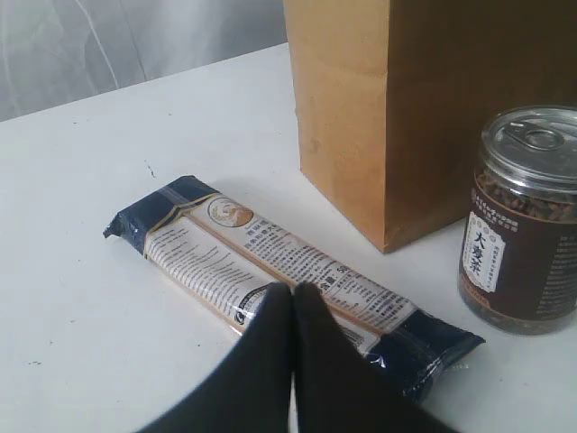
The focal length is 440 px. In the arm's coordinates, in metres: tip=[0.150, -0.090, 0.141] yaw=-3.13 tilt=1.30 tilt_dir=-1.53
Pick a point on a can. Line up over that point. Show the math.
Can: pixel (527, 220)
Going straight down, the gripper lands: below the image
Error right in the image ≈ 0.114 m
Error up in the image ≈ 0.096 m
Image right, in the arm's axes = (cos(yaw), sin(yaw)) = (cos(-3.13), sin(-3.13)) = (-1.000, -0.012)
Image up, in the arm's axes = (-sin(yaw), cos(yaw)) = (0.012, -1.000)
Move = error right · image right + error up · image up = 0.114 · (-1.000, -0.012) + 0.096 · (0.012, -1.000) = (-0.113, -0.097) m
Target = tip + move = (0.150, -0.090) + (-0.113, -0.097) = (0.037, -0.187) m
Length of the move = √((-0.113)² + (-0.097)²) = 0.149 m
Lined up before the move (within 0.02 m)? 0.149 ≥ 0.02, so no
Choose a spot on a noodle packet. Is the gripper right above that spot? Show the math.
Noodle packet: pixel (279, 266)
Going straight down, the gripper lands: below the image
Error right in the image ≈ -0.017 m
Error up in the image ≈ 0.142 m
Image right, in the arm's axes = (cos(yaw), sin(yaw)) = (cos(-3.13), sin(-3.13)) = (-1.000, -0.012)
Image up, in the arm's axes = (-sin(yaw), cos(yaw)) = (0.012, -1.000)
Move = error right · image right + error up · image up = -0.017 · (-1.000, -0.012) + 0.142 · (0.012, -1.000) = (0.019, -0.142) m
Target = tip + move = (0.150, -0.090) + (0.019, -0.142) = (0.169, -0.232) m
Length of the move = √(0.019² + (-0.142)²) = 0.143 m
Lined up (within 0.02 m)? 0.143 ≥ 0.02, so no
